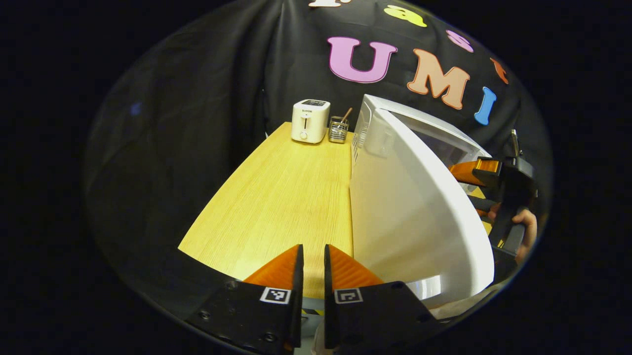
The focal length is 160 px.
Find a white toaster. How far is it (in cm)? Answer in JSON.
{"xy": [309, 121], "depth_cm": 54.3}
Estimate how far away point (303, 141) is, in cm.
60.3
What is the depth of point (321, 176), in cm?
46.3
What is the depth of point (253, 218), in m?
0.314
